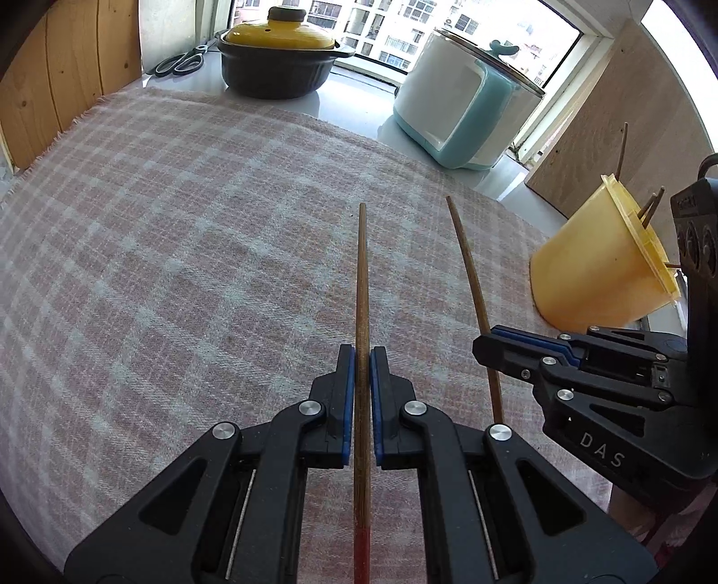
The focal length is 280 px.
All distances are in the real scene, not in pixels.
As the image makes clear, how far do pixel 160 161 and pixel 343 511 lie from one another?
306 mm

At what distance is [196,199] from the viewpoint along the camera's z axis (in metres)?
0.181

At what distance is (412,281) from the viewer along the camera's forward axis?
0.206 m

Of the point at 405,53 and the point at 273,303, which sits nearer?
the point at 273,303

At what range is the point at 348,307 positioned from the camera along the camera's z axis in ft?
0.592

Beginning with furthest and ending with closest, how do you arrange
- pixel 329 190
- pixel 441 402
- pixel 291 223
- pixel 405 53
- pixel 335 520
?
pixel 405 53 > pixel 329 190 > pixel 291 223 > pixel 441 402 > pixel 335 520

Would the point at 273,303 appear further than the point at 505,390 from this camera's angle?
No

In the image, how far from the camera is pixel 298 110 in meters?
0.282

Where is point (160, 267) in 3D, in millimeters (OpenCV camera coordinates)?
(-133, -11, 150)

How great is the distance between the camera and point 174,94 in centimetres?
23.8

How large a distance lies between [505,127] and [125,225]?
1.281 ft

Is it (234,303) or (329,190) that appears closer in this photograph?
(234,303)

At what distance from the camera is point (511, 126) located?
0.256m

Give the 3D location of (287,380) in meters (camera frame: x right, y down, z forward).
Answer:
(-0.041, 0.055, 0.147)

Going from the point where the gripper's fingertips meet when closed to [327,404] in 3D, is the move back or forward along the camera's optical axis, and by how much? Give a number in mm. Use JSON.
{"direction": "back", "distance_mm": 49}

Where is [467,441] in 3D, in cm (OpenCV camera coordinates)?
(3.1, 4.6, 6.7)

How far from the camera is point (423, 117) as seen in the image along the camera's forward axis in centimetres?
27.8

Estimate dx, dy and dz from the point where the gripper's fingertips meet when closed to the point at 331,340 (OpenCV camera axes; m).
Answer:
(-0.017, 0.000, 0.036)

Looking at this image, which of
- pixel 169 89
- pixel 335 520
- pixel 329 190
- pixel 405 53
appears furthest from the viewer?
pixel 405 53

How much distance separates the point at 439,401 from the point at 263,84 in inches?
14.55

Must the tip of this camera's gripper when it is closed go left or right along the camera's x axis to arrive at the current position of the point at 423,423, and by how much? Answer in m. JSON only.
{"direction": "right", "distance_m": 0.019}

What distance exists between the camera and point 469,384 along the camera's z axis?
0.590 feet

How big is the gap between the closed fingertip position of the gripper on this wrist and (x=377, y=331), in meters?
0.049

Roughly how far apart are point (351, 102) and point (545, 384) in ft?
1.273

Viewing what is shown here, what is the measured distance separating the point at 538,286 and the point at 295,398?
24.7cm

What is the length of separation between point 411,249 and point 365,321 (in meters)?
0.105

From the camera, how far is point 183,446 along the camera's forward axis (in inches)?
4.27
